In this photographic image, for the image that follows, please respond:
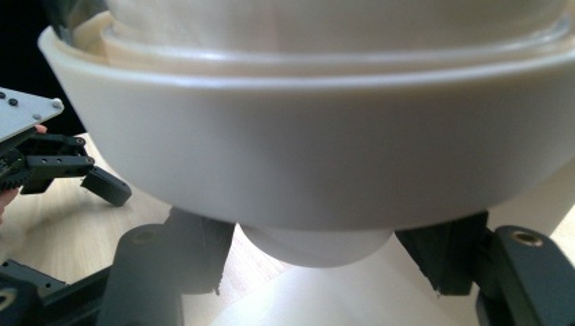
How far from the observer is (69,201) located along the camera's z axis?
0.291 metres

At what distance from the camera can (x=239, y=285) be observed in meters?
0.217

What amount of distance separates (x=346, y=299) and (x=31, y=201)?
30.9 centimetres

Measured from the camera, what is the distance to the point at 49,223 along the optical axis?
0.875ft

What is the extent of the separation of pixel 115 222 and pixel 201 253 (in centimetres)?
24.5

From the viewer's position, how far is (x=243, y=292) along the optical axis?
21.2cm

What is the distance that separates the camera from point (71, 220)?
0.890ft

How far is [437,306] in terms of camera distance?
0.649ft

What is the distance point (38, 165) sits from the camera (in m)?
0.229

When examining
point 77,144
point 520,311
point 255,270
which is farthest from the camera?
point 77,144

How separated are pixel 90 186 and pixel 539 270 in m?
0.311

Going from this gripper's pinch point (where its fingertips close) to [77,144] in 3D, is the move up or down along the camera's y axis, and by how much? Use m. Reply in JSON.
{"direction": "up", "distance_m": 0.023}

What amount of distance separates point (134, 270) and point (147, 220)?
24.3cm

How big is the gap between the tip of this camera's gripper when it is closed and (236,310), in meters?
0.123

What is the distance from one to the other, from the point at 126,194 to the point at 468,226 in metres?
0.288

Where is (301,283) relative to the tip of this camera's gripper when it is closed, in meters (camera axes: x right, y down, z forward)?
(0.001, 0.077, 0.092)

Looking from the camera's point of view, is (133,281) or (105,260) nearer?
(133,281)

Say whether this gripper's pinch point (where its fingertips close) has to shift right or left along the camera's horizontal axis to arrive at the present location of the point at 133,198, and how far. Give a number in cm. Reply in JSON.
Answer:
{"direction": "left", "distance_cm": 16.4}

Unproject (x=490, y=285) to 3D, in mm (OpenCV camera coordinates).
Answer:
(46, 28, 67)

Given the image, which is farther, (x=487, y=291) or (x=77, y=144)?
(x=77, y=144)

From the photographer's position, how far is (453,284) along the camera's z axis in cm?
7.4

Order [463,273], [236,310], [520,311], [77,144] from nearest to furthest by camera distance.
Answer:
1. [520,311]
2. [463,273]
3. [236,310]
4. [77,144]

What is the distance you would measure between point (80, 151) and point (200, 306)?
0.187 m

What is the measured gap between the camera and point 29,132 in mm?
206

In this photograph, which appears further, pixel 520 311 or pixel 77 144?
pixel 77 144

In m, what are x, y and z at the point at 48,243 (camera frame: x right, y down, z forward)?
(-0.202, 0.069, 0.248)

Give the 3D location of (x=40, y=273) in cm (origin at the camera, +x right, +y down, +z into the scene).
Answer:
(-16.0, 7.2, 18.9)
